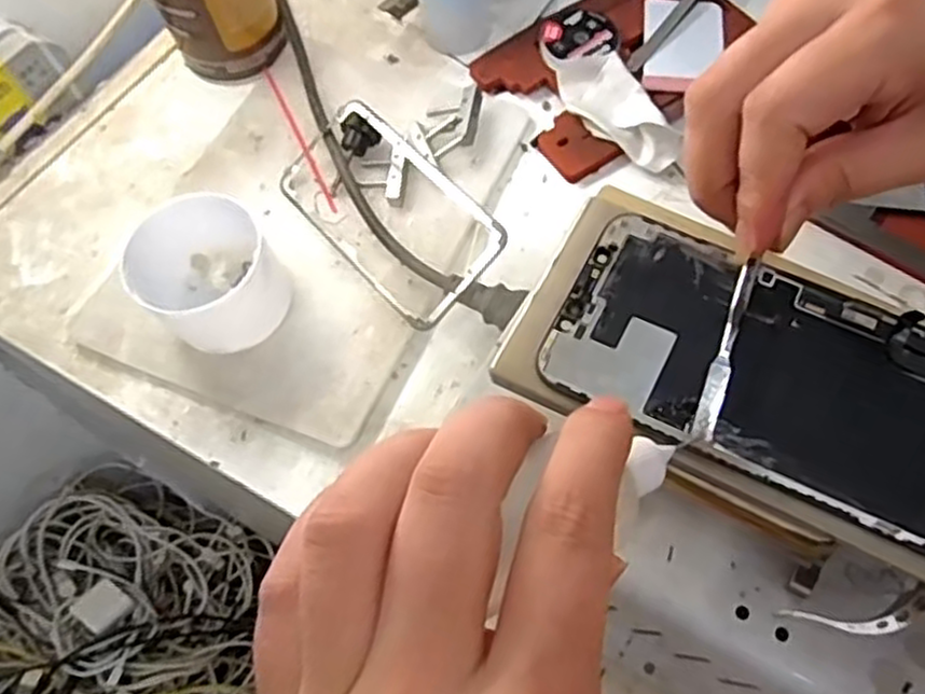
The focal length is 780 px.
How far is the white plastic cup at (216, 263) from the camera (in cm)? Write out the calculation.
Opposite edges: (145, 218), (278, 328)
Real size ~ 8.7 cm
Size in pixels = sqrt((278 - 145)**2 + (328 - 218)**2) = 173 px
Depth = focal length * real size / size in pixels = 780 * 8.7 / 173 = 39.2 cm
